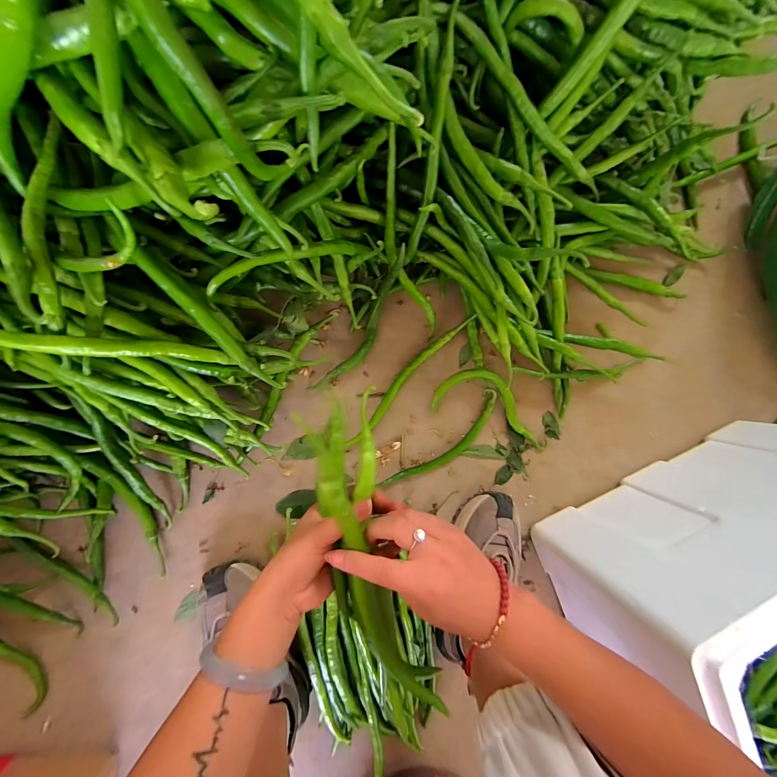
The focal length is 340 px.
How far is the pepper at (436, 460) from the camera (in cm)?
48.8
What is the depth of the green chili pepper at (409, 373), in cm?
47.0
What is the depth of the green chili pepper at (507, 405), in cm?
48.8
